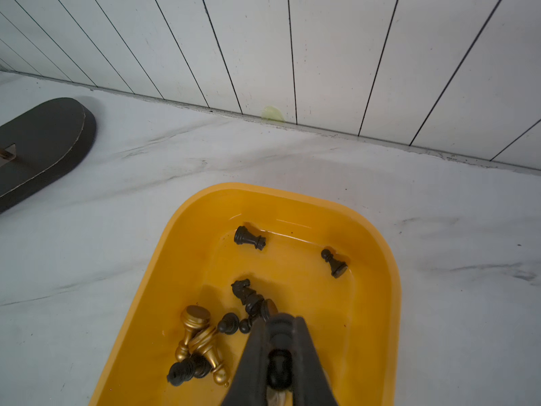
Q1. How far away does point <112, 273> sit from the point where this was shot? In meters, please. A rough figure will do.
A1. 0.24m

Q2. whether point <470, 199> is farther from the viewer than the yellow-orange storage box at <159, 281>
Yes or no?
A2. yes

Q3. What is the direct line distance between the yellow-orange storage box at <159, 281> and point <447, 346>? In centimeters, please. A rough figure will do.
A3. 22cm

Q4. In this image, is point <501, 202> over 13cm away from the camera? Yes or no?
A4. yes

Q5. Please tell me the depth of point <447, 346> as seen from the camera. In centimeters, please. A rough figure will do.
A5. 17cm

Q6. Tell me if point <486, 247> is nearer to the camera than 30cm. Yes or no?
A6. yes

